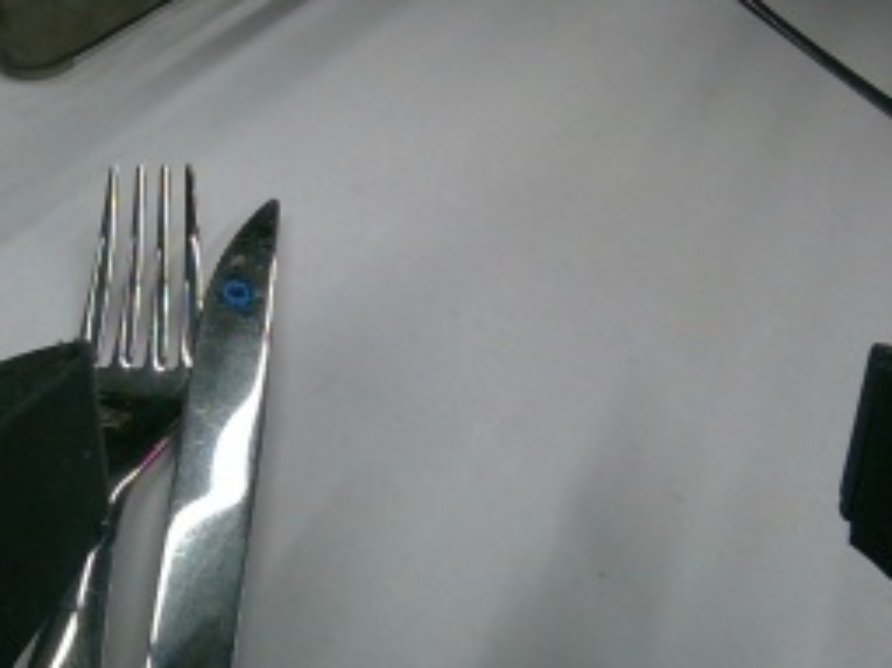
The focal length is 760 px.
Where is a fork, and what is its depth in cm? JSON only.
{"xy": [141, 274], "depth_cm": 16.4}
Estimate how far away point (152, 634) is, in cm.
11.5
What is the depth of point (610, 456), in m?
0.150
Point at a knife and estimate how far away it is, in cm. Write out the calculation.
Position in the image: (222, 424)
Endpoints: (177, 465), (253, 473)
Size in the image = √((253 − 177)² + (473 − 465)²) = 76 px
Physical size ≈ 1.3 cm
Distance from the camera = focal length × physical size ÷ size in the image = 760 × 1.3 ÷ 76 = 13.0 cm
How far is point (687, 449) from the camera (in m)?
0.153
